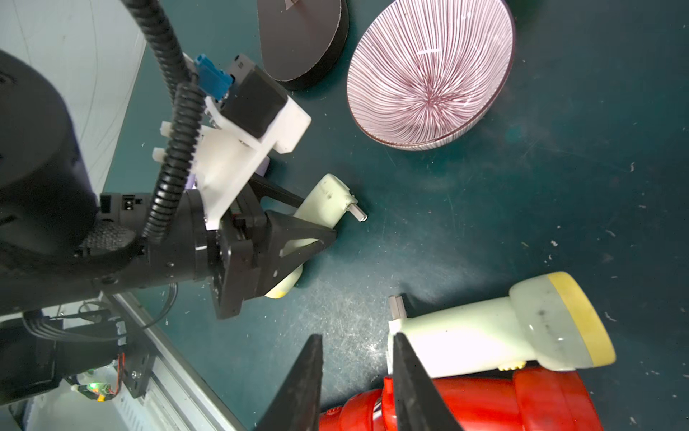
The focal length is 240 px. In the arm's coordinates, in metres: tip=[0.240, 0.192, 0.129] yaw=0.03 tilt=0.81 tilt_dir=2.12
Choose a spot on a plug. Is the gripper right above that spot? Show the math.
Plug: pixel (358, 214)
Where the gripper would land: (422, 306)
Error right in the image ≈ -0.052 m
Error up in the image ≈ 0.076 m
Image right, in the arm's axes = (cos(yaw), sin(yaw)) = (cos(0.03), sin(0.03)) = (1.000, 0.030)
Image up, in the arm's axes = (-sin(yaw), cos(yaw)) = (-0.030, 1.000)
Move = error right × image right + error up × image up = -0.052 × (1.000, 0.030) + 0.076 × (-0.030, 1.000) = (-0.054, 0.074) m
Goal = tip + move = (0.240, 0.192) + (-0.054, 0.074) = (0.186, 0.266) m
Length of the move = √((-0.054)² + 0.074²) = 0.092 m
Lined up (within 0.02 m)? 0.092 ≥ 0.02, so no
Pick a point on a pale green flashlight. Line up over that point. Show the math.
Pale green flashlight: pixel (328, 199)
Where the gripper would land: (422, 306)
Error right in the image ≈ -0.070 m
Error up in the image ≈ 0.085 m
Image right, in the arm's axes = (cos(yaw), sin(yaw)) = (cos(0.03), sin(0.03)) = (1.000, 0.030)
Image up, in the arm's axes = (-sin(yaw), cos(yaw)) = (-0.030, 1.000)
Move = error right × image right + error up × image up = -0.070 × (1.000, 0.030) + 0.085 × (-0.030, 1.000) = (-0.073, 0.083) m
Goal = tip + move = (0.240, 0.192) + (-0.073, 0.083) = (0.167, 0.275) m
Length of the move = √((-0.073)² + 0.083²) = 0.111 m
Already lined up (within 0.02 m)? 0.111 ≥ 0.02, so no
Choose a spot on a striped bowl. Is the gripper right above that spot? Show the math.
Striped bowl: pixel (429, 70)
Where the gripper would land: (422, 306)
Error right in the image ≈ 0.021 m
Error up in the image ≈ 0.185 m
Image right, in the arm's axes = (cos(yaw), sin(yaw)) = (cos(0.03), sin(0.03)) = (1.000, 0.030)
Image up, in the arm's axes = (-sin(yaw), cos(yaw)) = (-0.030, 1.000)
Move = error right × image right + error up × image up = 0.021 × (1.000, 0.030) + 0.185 × (-0.030, 1.000) = (0.015, 0.186) m
Goal = tip + move = (0.240, 0.192) + (0.015, 0.186) = (0.255, 0.378) m
Length of the move = √(0.015² + 0.186²) = 0.187 m
Lined up (within 0.02 m)? 0.187 ≥ 0.02, so no
